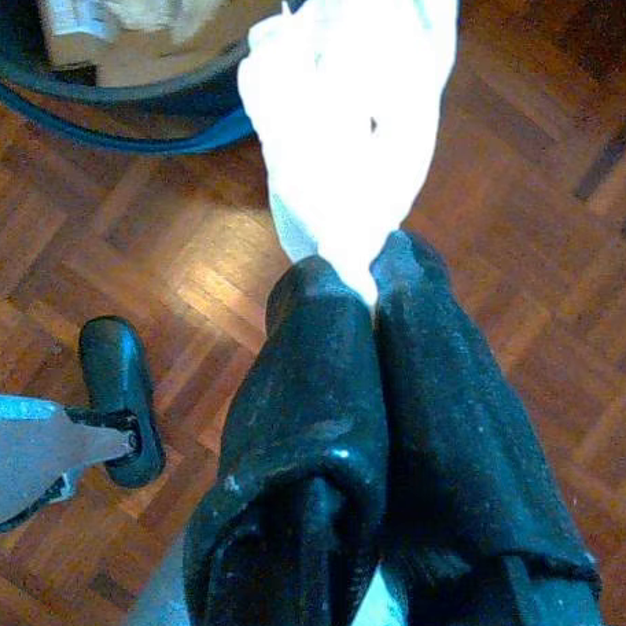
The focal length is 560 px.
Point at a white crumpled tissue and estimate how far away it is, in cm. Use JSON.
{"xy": [349, 110], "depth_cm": 9.5}
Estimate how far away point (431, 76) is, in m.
0.10
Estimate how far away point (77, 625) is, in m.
0.68
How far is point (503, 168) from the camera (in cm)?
61.8
